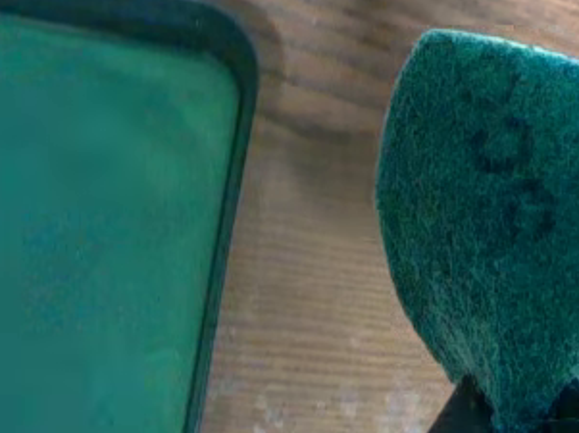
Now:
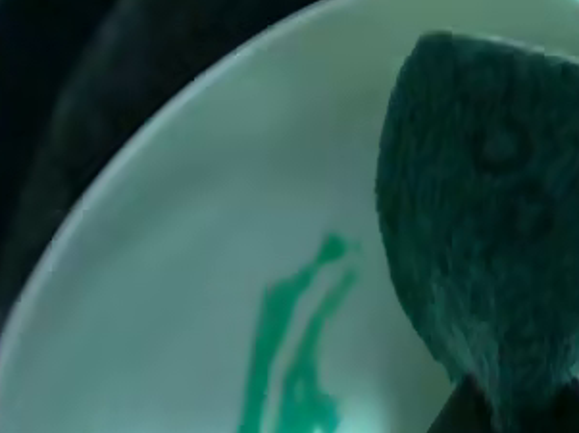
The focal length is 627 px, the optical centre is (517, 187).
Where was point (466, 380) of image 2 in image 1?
on the gripper
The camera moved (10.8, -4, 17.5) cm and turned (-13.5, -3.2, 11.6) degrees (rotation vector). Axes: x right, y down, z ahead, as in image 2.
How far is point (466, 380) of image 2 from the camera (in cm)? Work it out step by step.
Same point in image 1: it moves with the camera, so can't triangulate
Estimated depth ≈ 8.8 cm
